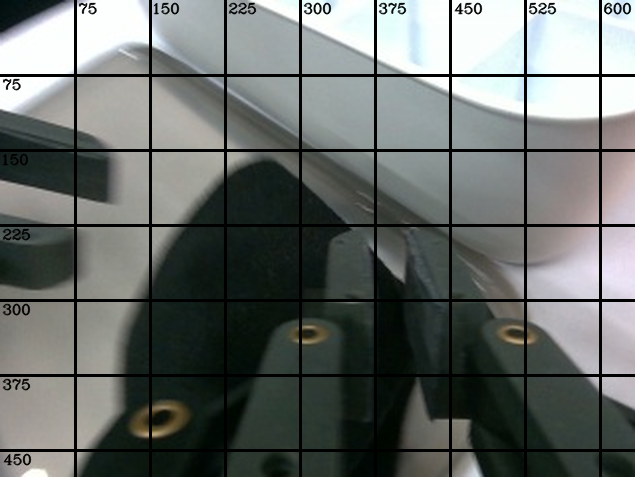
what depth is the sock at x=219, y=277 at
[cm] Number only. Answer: 16.7
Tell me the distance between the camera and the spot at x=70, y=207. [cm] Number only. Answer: 22.7
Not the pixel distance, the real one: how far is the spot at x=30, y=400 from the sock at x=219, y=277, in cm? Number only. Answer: 8.5
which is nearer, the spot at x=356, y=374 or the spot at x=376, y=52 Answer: spot at x=356, y=374
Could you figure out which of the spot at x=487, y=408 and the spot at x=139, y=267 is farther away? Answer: spot at x=139, y=267
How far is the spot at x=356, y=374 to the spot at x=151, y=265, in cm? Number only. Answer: 14.3
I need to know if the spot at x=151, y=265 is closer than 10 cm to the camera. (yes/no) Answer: No
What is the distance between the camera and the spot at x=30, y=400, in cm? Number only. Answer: 17.1
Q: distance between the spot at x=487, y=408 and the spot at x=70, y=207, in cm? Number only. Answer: 22.5
